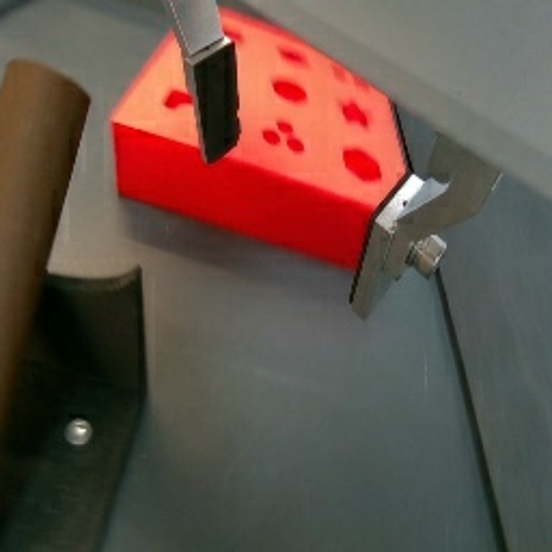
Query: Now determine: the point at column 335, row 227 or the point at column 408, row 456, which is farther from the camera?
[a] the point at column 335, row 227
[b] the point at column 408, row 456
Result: [a]
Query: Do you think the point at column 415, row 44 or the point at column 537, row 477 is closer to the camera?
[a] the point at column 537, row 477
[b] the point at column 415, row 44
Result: [b]
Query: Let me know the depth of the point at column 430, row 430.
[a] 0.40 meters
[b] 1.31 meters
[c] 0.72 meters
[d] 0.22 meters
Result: [d]
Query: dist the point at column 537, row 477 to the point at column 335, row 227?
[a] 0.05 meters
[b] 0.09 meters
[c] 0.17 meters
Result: [c]
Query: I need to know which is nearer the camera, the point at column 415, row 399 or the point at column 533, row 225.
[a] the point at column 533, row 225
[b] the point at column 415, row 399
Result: [b]
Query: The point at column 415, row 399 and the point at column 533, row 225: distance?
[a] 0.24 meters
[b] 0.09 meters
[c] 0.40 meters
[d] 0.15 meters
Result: [d]
